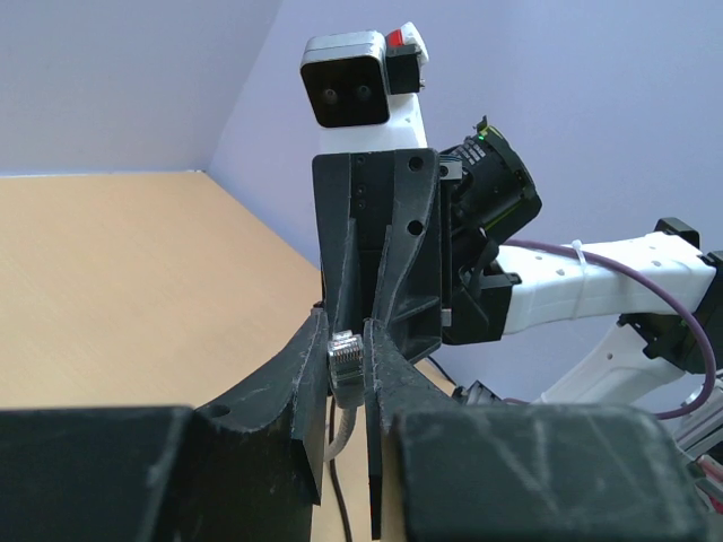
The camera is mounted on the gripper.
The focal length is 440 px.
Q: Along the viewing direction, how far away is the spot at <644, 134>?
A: approximately 66.3 centimetres
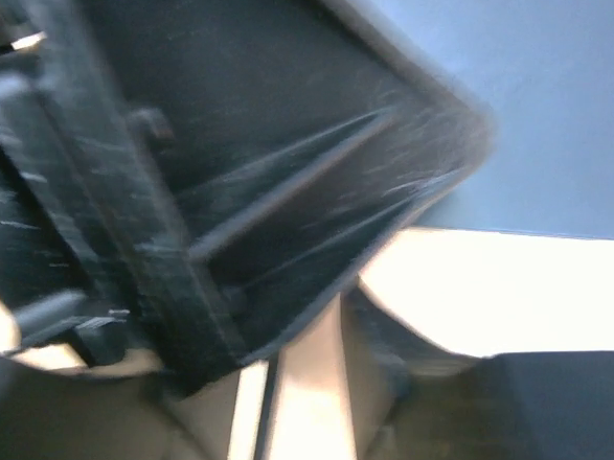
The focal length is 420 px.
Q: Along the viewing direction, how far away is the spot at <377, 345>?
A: approximately 8.2 centimetres
